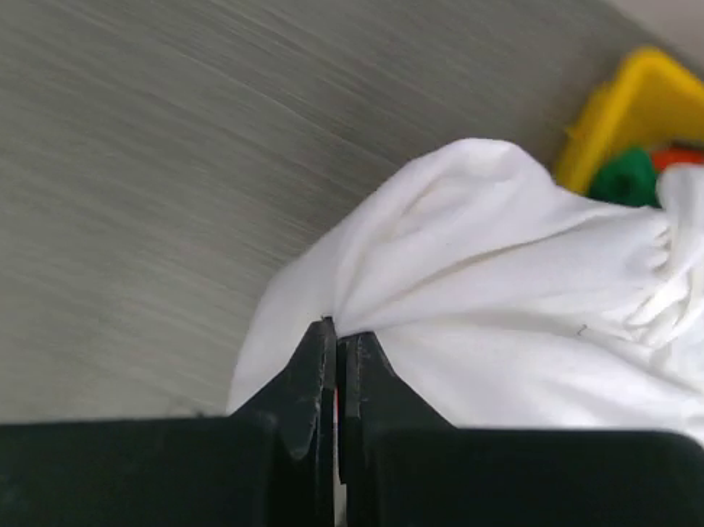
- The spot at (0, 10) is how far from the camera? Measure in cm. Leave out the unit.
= 35.5
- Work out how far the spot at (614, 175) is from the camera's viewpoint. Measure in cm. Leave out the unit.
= 36.5
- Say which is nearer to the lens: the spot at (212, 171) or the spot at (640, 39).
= spot at (212, 171)
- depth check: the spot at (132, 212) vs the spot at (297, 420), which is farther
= spot at (132, 212)
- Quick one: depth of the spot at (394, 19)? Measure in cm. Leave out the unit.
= 40.6
